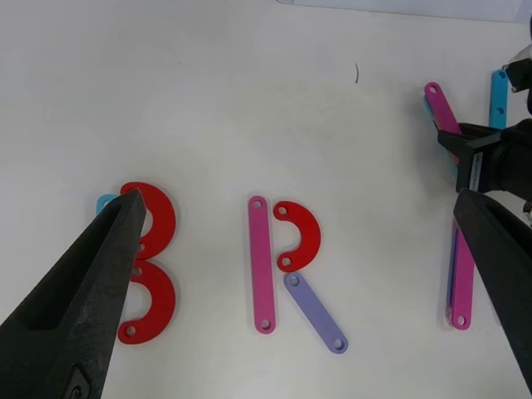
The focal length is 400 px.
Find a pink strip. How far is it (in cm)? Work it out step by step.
Location: (258, 204)
Edge pixels: (257, 195), (265, 334)
Span in pixels = √((265 - 257)² + (334 - 195)²) = 139 px
Real span ≈ 13.0 cm
Distance from the camera = focal length · real span / span in pixels = 400 · 13.0 / 139 = 37.4 cm
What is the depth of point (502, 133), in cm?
35.8
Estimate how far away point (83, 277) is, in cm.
8.8
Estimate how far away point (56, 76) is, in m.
0.390
